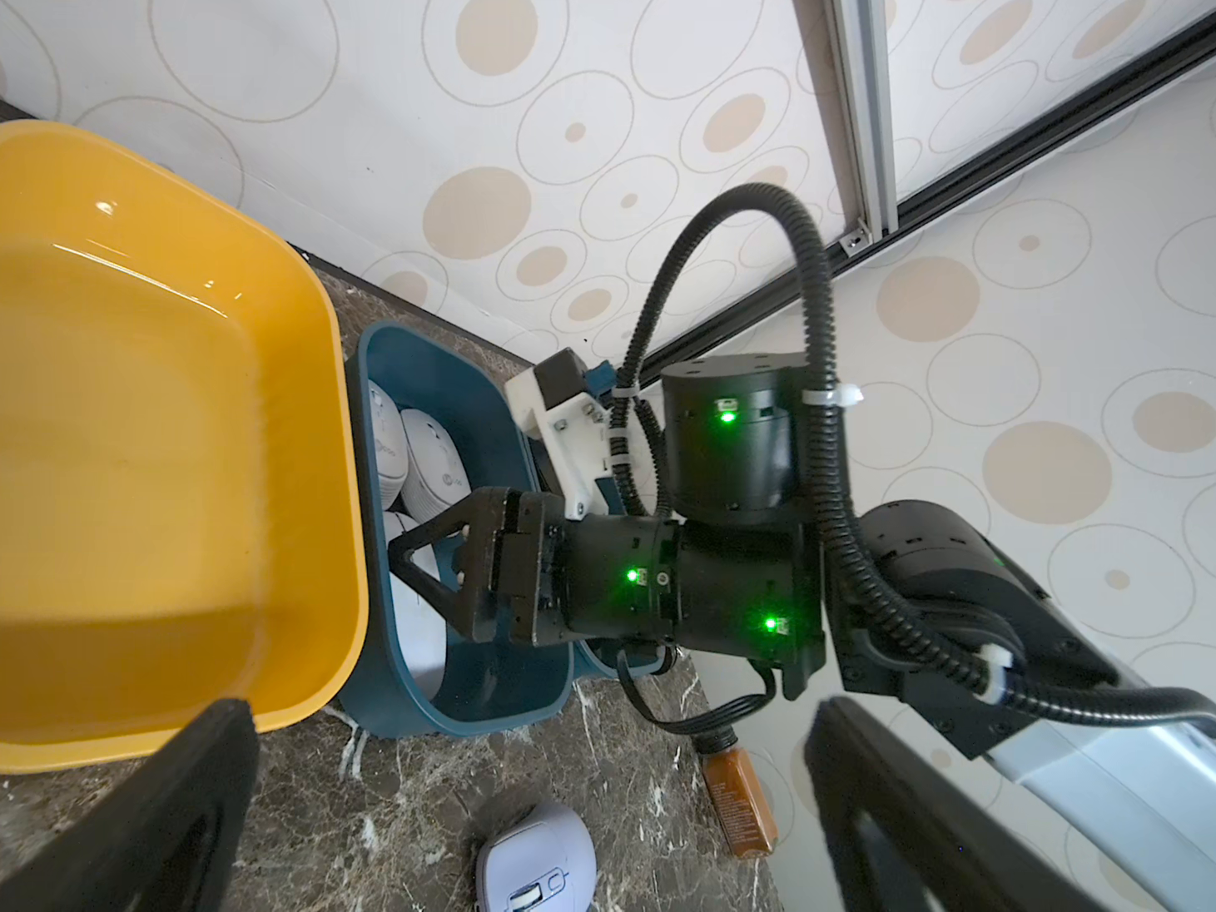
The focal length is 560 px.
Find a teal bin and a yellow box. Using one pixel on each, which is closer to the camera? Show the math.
Teal bin: pixel (503, 688), depth ≈ 37.7 cm
Yellow box: pixel (104, 567), depth ≈ 23.7 cm
Depths: 23.7 < 37.7
Closer to the camera: yellow box
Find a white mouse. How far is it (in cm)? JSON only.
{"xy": [537, 861], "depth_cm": 32.1}
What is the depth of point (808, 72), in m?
0.491
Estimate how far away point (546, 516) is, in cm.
26.2
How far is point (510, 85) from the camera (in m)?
0.420
